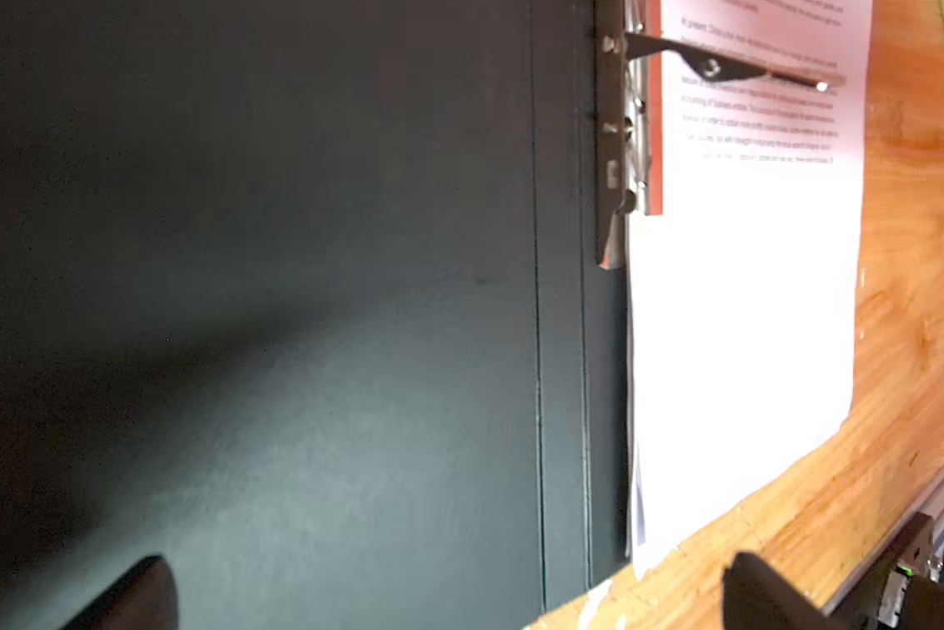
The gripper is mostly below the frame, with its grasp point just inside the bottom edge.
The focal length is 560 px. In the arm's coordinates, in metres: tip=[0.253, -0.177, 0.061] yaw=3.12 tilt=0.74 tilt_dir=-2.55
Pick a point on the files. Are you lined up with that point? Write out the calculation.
Files: at (750, 336)
Going straight down, the gripper lands at: (312, 485)
Gap right in the image ~ 0.220 m
Gap up in the image ~ 0.009 m
Image right, in the arm's axes = (cos(yaw), sin(yaw)) = (cos(3.12), sin(3.12)) = (-1.000, 0.022)
Image up, in the arm's axes = (-sin(yaw), cos(yaw)) = (-0.022, -1.000)
Move = gap right * image right + gap up * image up = 0.220 * (-1.000, 0.022) + 0.009 * (-0.022, -1.000) = (-0.220, -0.004) m
Target = tip + move = (0.253, -0.177) + (-0.220, -0.004) = (0.033, -0.181) m
Length of the move = sqrt((-0.220)**2 + (-0.004)**2) = 0.220 m
Lined up (within 0.02 m)? 0.220 >= 0.02, so no
